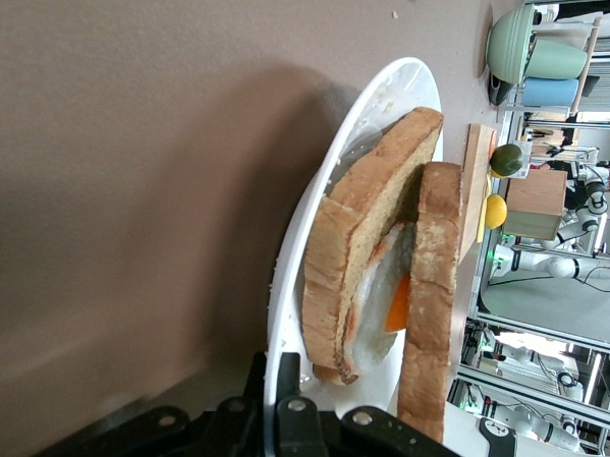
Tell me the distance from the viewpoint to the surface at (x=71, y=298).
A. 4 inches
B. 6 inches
A.
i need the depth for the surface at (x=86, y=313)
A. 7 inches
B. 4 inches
B.
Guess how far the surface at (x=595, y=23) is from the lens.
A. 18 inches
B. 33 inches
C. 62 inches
B.
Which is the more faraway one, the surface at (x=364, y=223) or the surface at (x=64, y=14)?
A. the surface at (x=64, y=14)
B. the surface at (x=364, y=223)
B.
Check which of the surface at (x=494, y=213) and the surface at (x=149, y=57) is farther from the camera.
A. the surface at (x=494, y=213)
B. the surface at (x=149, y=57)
A.
